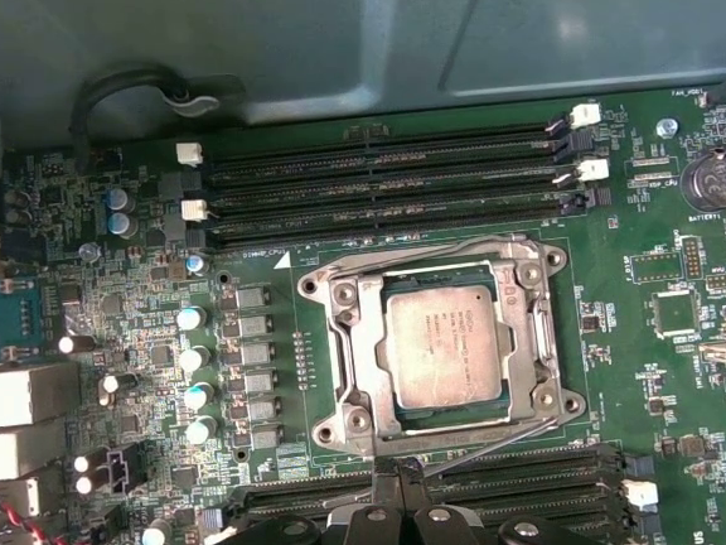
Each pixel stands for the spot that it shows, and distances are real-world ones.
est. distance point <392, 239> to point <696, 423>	13.7 centimeters
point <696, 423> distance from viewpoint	18.8 centimeters
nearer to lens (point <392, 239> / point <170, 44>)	Point <170, 44>
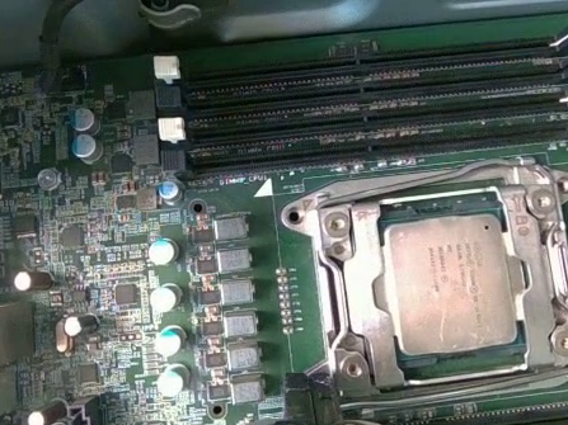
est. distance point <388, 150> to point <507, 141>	4.2 centimeters
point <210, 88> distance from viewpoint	17.1 centimeters
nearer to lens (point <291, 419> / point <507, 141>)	Point <291, 419>
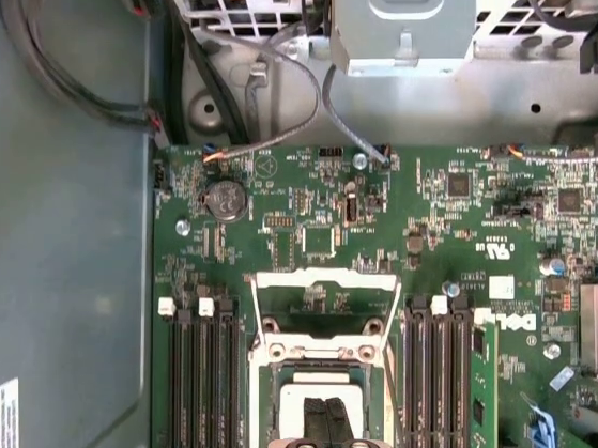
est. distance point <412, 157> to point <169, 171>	13.0 centimeters
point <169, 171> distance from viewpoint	22.8 centimeters
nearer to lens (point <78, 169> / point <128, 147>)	Point <78, 169>
